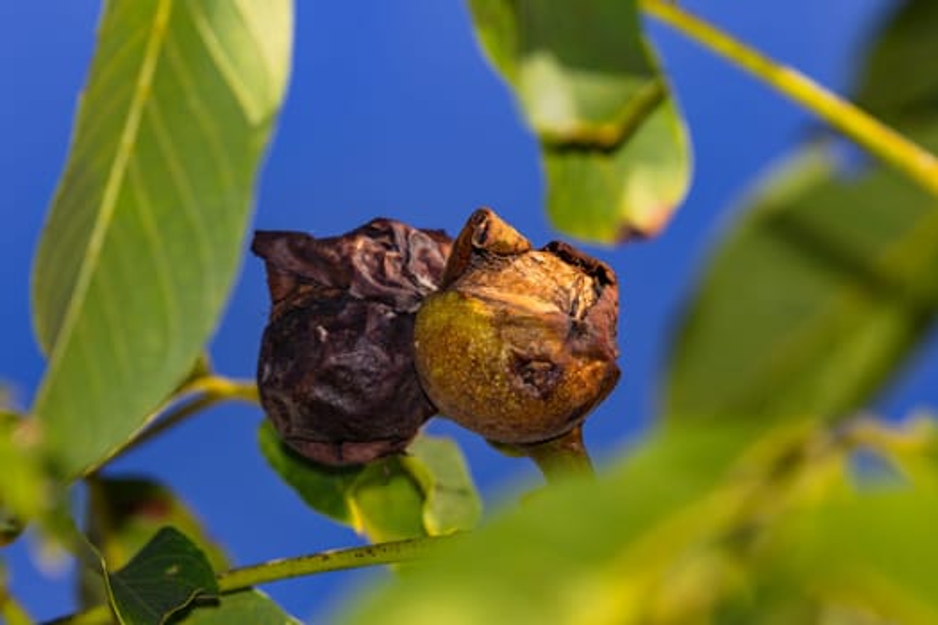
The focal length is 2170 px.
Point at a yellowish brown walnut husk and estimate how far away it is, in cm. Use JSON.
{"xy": [517, 334], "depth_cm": 40.7}
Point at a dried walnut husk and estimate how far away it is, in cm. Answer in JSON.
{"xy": [347, 338], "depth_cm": 44.3}
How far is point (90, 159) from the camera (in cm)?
42.3
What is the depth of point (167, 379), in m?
0.400
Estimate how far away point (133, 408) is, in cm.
39.8
